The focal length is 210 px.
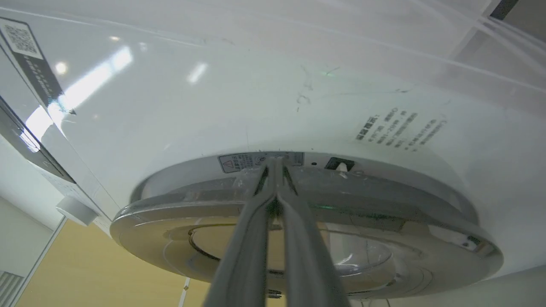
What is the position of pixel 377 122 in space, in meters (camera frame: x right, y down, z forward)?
(0.066, -0.018, 0.132)

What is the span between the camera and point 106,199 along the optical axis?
25.6cm

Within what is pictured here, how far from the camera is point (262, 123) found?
138 millimetres

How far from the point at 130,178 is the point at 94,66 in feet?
0.40

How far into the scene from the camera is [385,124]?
133mm

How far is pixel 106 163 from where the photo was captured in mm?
190

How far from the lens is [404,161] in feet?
0.51

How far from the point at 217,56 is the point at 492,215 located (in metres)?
0.30

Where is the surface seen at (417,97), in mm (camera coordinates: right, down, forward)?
(83, -30, 118)

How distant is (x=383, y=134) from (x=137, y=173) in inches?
8.45

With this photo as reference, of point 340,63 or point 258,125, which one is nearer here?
point 340,63

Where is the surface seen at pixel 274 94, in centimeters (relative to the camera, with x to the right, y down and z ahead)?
(0.1, -3.3, 12.1)

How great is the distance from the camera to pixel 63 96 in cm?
13.4

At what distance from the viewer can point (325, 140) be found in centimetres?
14.5

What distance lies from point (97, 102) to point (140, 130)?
3.1cm

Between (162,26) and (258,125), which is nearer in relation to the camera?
(162,26)

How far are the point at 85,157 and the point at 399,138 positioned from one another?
0.26 m

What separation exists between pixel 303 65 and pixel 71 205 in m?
0.38

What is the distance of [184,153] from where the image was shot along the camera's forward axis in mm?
167

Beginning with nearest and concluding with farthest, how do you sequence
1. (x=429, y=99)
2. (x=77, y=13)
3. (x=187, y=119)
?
(x=77, y=13) → (x=429, y=99) → (x=187, y=119)

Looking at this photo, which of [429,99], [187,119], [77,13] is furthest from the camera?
[187,119]

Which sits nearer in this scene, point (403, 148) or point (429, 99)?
point (429, 99)

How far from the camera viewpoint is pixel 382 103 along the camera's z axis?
0.12 m
